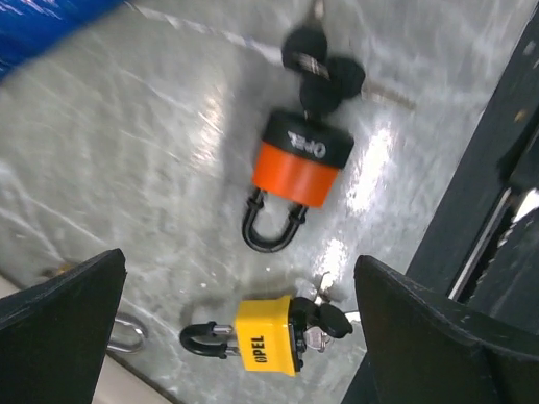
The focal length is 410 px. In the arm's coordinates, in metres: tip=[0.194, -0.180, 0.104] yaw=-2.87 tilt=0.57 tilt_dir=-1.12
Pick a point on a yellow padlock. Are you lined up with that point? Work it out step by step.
Yellow padlock: pixel (266, 348)
Going straight down, the gripper lands at: (263, 197)
Offset right in the image ≈ 0.005 m
Offset up in the image ≈ -0.091 m
Image right, in the arm's axes = (cos(yaw), sin(yaw)) = (cos(-2.87), sin(-2.87)) = (-0.963, -0.268)
Image up, in the arm's axes = (-sin(yaw), cos(yaw)) = (0.268, -0.963)
Move = offset right · image right + offset up · image up = 0.005 · (-0.963, -0.268) + (-0.091) · (0.268, -0.963) = (-0.029, 0.086) m
Goal = tip + move = (0.194, -0.180) + (-0.029, 0.086) = (0.165, -0.094) m
Distance to move = √((-0.029)² + 0.086²) = 0.091 m
Lined up (within 0.02 m)? 0.091 ≥ 0.02, so no
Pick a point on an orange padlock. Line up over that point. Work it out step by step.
Orange padlock: pixel (300, 167)
Going straight down, the gripper lands at: (263, 197)
Offset right in the image ≈ 0.020 m
Offset up in the image ≈ 0.021 m
Image right, in the arm's axes = (cos(yaw), sin(yaw)) = (cos(-2.87), sin(-2.87)) = (-0.963, -0.268)
Image up, in the arm's axes = (-sin(yaw), cos(yaw)) = (0.268, -0.963)
Move = offset right · image right + offset up · image up = 0.020 · (-0.963, -0.268) + 0.021 · (0.268, -0.963) = (-0.014, -0.026) m
Goal = tip + move = (0.194, -0.180) + (-0.014, -0.026) = (0.180, -0.206) m
Distance to move = √((-0.014)² + (-0.026)²) = 0.030 m
Lined up before the move (within 0.02 m)? 0.030 ≥ 0.02, so no
